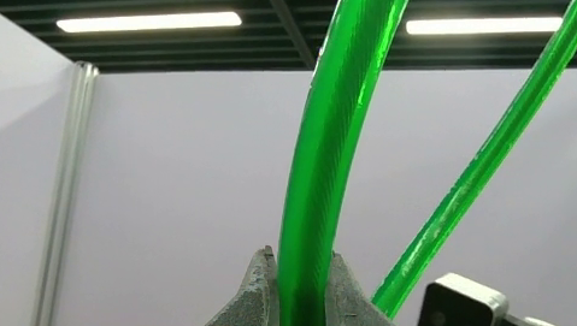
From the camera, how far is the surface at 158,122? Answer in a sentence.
From where the picture was taken, the surface at 158,122 is about 102.3 centimetres away.
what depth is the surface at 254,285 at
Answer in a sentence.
From the viewpoint of this photo, the surface at 254,285 is 11.5 centimetres away.
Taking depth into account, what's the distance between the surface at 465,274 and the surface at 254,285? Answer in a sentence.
As the crow flies, the surface at 465,274 to the surface at 254,285 is 74.9 centimetres.
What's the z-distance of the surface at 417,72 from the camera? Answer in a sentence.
From the look of it, the surface at 417,72 is 90.0 centimetres from the camera.
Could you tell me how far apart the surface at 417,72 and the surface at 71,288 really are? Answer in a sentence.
The segment joining the surface at 417,72 and the surface at 71,288 has a length of 74.1 centimetres.
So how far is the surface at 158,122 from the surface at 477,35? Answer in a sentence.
Measured in 3D, the distance from the surface at 158,122 to the surface at 477,35 is 238.3 centimetres.
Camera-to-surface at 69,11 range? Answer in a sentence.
The surface at 69,11 has a depth from the camera of 316.9 centimetres.
